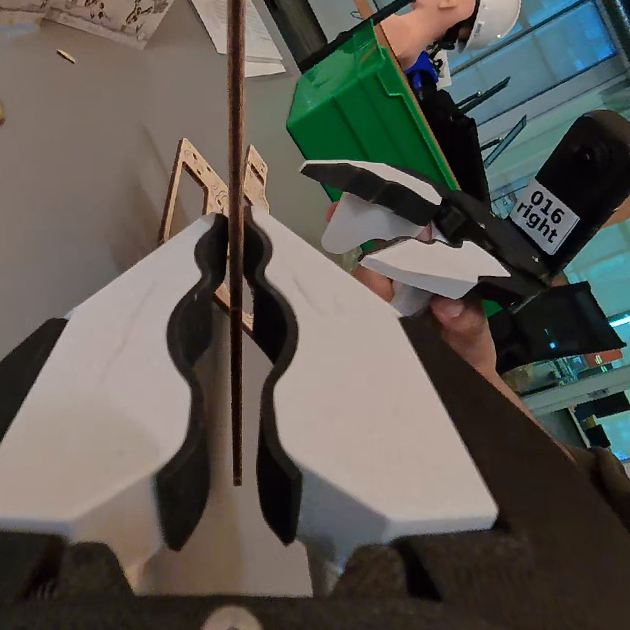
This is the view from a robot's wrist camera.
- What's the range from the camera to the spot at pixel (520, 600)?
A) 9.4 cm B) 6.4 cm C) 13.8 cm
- B
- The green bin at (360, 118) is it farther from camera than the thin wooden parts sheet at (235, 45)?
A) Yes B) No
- A
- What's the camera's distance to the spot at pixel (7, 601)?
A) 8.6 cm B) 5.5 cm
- B
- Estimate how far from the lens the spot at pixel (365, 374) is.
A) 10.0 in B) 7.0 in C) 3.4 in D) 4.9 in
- C
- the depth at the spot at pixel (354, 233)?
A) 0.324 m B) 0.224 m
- A
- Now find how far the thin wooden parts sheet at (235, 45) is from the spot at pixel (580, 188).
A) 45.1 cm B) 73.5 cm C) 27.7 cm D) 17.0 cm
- C
